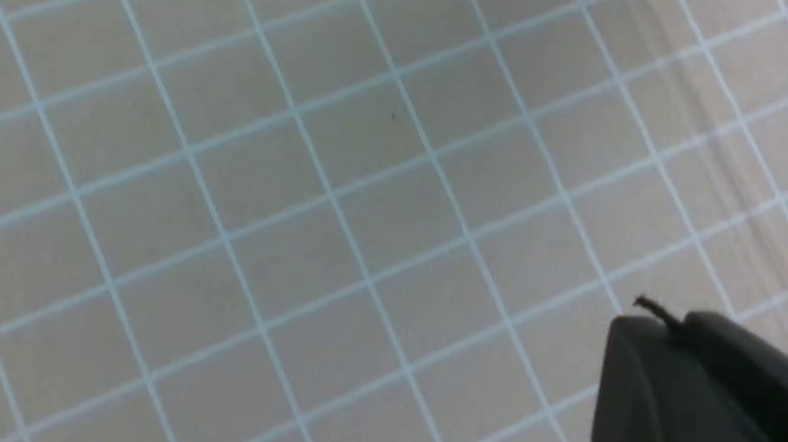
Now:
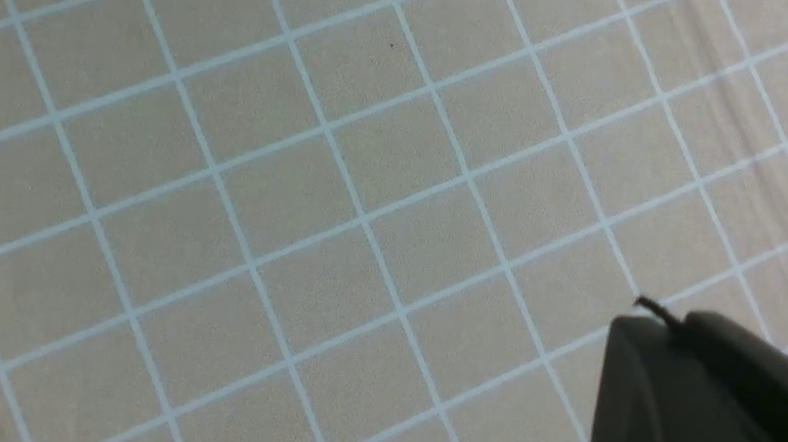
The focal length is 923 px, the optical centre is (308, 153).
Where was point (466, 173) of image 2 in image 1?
[467, 234]
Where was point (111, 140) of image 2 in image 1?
[127, 213]
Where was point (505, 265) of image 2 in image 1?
[507, 321]
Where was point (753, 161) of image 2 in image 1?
[748, 215]
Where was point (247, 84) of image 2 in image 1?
[255, 156]
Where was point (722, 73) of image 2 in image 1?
[715, 132]
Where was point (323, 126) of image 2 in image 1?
[328, 193]
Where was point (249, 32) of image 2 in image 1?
[256, 107]
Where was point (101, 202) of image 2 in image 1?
[119, 271]
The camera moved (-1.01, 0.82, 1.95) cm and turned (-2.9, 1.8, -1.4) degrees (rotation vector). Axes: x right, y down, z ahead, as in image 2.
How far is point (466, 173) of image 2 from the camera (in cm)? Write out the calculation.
Same point in image 1: (467, 234)
Lens distortion: small
Corrected for the turn = (467, 234) rotated by (2.9, -1.8, 1.4) degrees = (435, 190)
Shift in x = 435 - 466 = -31 px
Pixels from centre = 435 - 308 = 127 px
Depth = (focal length * move right - pixels from centre * move ahead) / shift = (923 * (-1.01) - 127 * 1.95) / (-31) = (-932.23 - 247.65) / (-31) = -1179.88 / (-31) = 38.1 cm
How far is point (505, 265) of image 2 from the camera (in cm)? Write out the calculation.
Same point in image 1: (507, 321)
Lens distortion: small
Corrected for the turn = (507, 321) rotated by (2.9, -1.8, 1.4) degrees = (472, 277)
Shift in x = 472 - 505 = -33 px
Pixels from centre = 472 - 308 = 164 px
Depth = (focal length * move right - pixels from centre * move ahead) / shift = (923 * (-1.01) - 164 * 1.95) / (-33) = (-932.23 - 319.8) / (-33) = -1252.03 / (-33) = 37.9 cm
